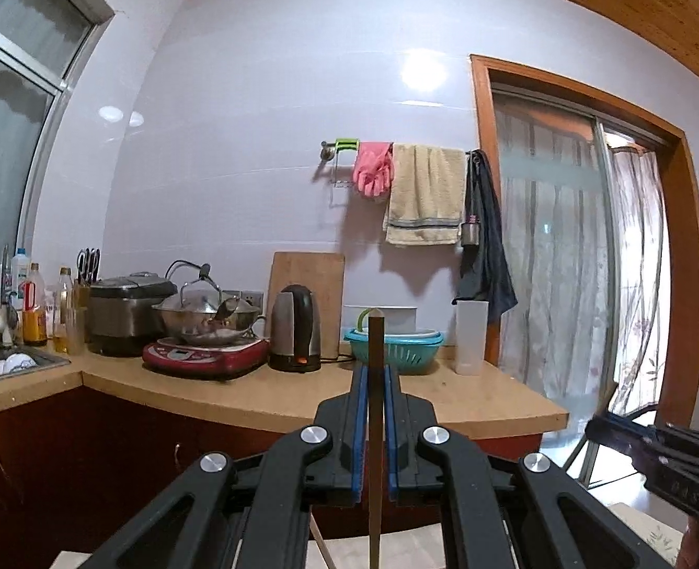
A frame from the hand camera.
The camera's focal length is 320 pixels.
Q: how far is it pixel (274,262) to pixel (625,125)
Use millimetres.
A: 2019 millimetres
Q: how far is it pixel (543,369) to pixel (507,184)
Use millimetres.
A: 895 millimetres
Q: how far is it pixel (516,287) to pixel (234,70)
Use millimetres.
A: 1654 millimetres
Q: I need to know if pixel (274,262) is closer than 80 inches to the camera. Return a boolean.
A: True
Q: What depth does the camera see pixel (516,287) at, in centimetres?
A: 131.2 centimetres
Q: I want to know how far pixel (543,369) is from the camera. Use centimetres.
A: 127.8 centimetres
